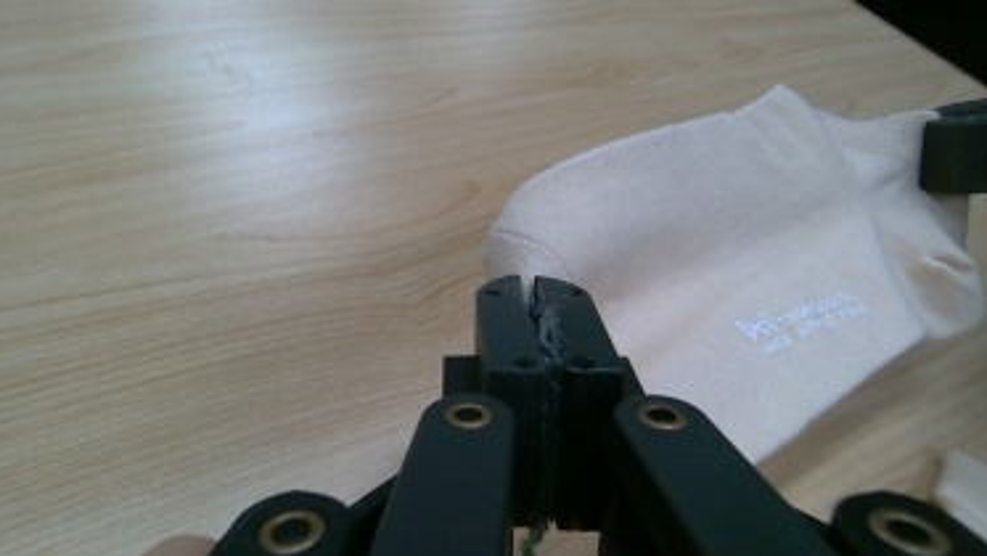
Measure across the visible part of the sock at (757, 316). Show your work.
Physical size ≈ 7.7 cm
Edge pixels: (685, 123), (799, 428)
Apparent size = √((799 - 685)² + (428 - 123)²) = 326 px
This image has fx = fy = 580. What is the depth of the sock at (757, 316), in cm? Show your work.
Depth = focal length × physical size / apparent size = 580 × 7.7 / 326 = 13.7 cm
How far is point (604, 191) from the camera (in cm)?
11.7
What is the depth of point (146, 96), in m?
0.22
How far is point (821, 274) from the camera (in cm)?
14.8
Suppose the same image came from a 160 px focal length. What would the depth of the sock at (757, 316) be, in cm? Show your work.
Depth = focal length × physical size / apparent size = 160 × 7.7 / 326 = 3.8 cm
